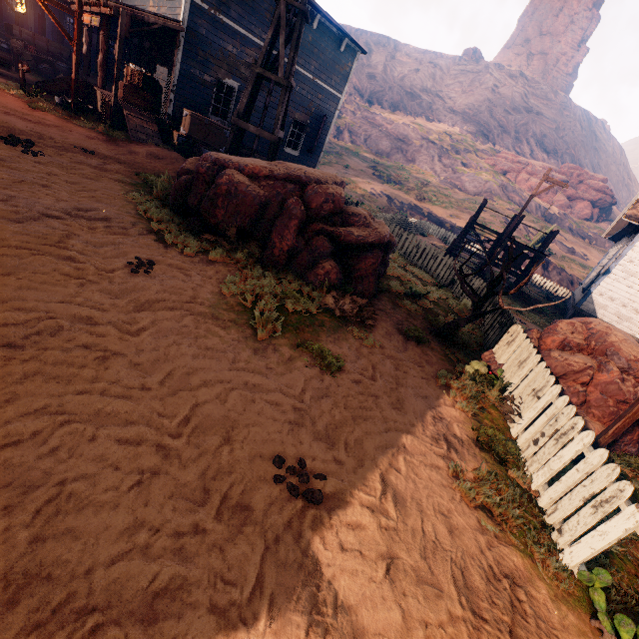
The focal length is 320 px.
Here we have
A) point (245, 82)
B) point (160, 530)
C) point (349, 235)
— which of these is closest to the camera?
point (160, 530)

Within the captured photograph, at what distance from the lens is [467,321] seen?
22.4 ft

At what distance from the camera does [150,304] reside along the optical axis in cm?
413

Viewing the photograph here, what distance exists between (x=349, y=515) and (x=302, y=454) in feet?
2.19

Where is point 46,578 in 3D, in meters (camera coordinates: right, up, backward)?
(-1.48, -1.41, -1.73)

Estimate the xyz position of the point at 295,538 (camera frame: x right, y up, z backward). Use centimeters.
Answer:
(-18, -165, -241)

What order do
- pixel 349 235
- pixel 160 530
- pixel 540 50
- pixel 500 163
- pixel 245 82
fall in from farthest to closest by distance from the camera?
pixel 540 50 → pixel 500 163 → pixel 245 82 → pixel 349 235 → pixel 160 530

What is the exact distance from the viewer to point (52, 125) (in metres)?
9.45

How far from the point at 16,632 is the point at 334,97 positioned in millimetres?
19690

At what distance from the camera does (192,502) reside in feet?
7.67

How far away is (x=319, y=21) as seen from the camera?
1388 cm

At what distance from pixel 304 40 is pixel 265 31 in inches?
75.4

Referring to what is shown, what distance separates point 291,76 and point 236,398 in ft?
31.5

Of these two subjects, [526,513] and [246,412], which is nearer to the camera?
[246,412]

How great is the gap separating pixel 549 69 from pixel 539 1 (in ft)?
51.0

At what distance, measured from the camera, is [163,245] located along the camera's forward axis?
222 inches

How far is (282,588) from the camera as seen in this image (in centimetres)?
212

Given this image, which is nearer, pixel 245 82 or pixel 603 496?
pixel 603 496

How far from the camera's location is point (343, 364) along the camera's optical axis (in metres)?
4.56

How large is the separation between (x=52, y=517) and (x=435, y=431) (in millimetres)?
3869

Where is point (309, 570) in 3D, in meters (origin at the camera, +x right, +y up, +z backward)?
(-0.07, -1.78, -2.27)

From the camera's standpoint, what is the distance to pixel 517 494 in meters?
3.43

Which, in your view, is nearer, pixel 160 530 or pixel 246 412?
pixel 160 530
